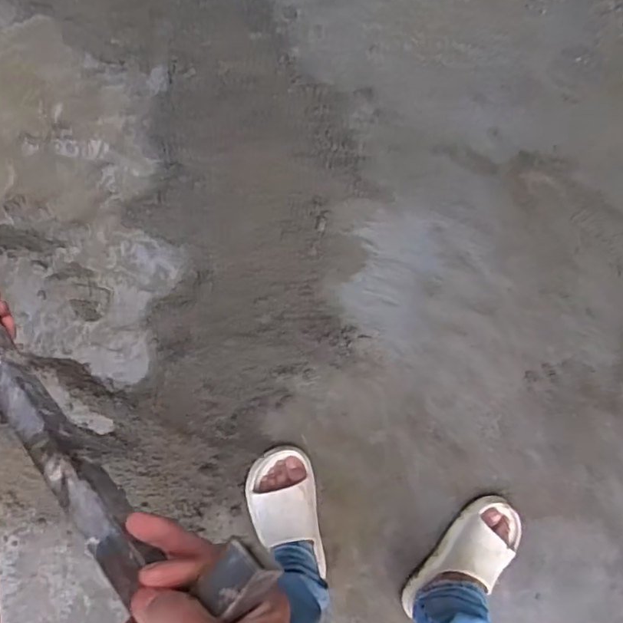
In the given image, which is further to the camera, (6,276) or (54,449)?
(6,276)

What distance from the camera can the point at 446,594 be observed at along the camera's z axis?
2.943 feet

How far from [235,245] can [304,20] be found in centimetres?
37.3

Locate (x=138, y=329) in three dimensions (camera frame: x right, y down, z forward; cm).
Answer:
(-27.0, 2.8, 86.3)

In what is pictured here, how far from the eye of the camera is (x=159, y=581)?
0.29 meters

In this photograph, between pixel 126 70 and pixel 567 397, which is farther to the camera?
pixel 567 397

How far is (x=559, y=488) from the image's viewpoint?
1.00 m

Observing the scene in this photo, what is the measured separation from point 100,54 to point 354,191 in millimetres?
426

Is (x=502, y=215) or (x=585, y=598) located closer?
(x=502, y=215)

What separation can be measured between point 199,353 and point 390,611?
59.9 centimetres

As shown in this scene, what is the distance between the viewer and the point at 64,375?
33.19 inches

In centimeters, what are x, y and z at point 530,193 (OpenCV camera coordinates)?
(35.9, -19.3, 94.4)

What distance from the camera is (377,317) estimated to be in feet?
3.16

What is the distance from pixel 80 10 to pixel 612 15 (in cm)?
82.8

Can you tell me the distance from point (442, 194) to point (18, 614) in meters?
1.03

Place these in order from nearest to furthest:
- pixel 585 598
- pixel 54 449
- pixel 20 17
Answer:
pixel 54 449, pixel 20 17, pixel 585 598

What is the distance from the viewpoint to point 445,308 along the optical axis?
96.7cm

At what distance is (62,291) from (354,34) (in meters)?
0.60

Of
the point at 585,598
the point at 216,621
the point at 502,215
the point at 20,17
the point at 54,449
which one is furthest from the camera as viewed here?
the point at 585,598

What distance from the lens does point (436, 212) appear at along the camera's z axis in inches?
36.99

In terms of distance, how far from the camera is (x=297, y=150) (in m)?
0.87

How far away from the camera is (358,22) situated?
0.90 meters

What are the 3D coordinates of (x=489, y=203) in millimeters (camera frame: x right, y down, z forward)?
(292, -177, 941)
